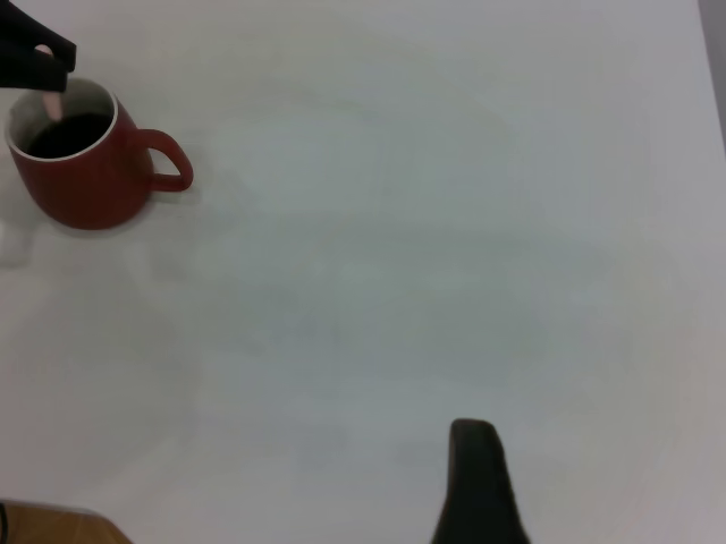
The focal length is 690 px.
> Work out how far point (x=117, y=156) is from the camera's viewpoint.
~51.2cm
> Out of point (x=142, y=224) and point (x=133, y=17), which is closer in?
point (x=142, y=224)
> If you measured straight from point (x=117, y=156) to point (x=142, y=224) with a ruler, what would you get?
~6.9cm
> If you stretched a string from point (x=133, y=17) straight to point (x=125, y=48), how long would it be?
~4.1cm
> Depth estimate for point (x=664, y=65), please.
~66.3cm
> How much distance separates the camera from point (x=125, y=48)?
~65.4cm
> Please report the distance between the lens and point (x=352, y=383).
~50.2cm
